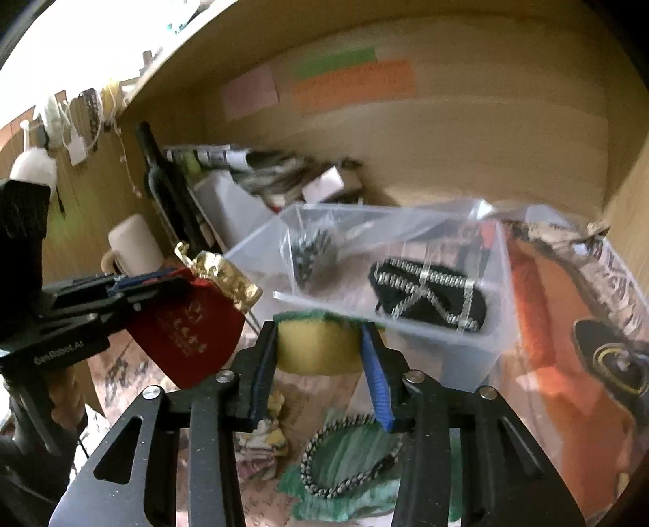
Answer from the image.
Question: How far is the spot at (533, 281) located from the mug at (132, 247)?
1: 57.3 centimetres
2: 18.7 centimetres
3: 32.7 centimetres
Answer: 1: 57.3 centimetres

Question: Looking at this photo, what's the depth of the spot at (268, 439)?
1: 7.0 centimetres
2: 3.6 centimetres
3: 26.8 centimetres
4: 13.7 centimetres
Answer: 4: 13.7 centimetres

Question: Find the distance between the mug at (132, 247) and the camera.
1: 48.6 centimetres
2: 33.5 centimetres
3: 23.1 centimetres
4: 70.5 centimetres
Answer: 2: 33.5 centimetres

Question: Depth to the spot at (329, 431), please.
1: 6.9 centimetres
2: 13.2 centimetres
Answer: 2: 13.2 centimetres

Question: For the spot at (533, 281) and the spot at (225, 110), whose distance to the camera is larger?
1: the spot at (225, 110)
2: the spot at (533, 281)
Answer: 1: the spot at (225, 110)

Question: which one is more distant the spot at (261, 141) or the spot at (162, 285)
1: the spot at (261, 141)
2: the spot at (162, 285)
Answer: 1: the spot at (261, 141)

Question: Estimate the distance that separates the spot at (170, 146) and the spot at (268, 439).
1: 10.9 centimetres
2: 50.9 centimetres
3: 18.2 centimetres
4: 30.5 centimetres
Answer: 2: 50.9 centimetres

